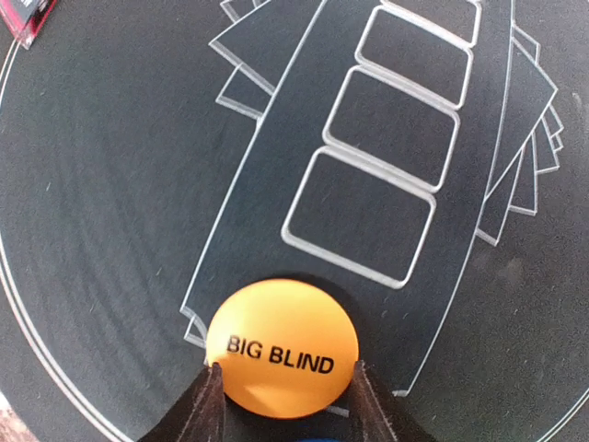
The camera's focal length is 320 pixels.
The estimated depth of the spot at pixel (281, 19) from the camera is 4 inches.
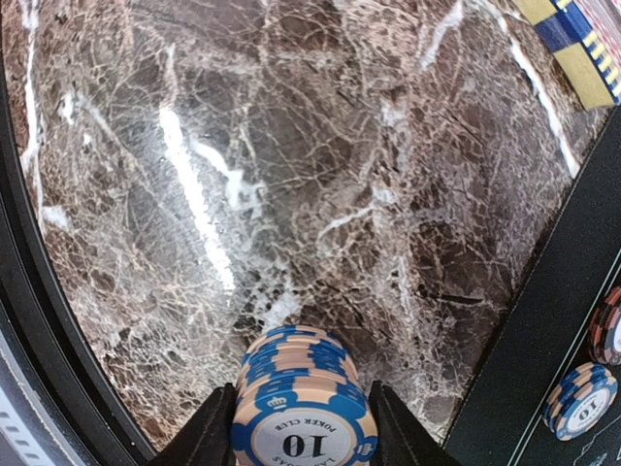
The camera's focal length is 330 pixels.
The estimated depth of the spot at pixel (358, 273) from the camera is 4 inches.
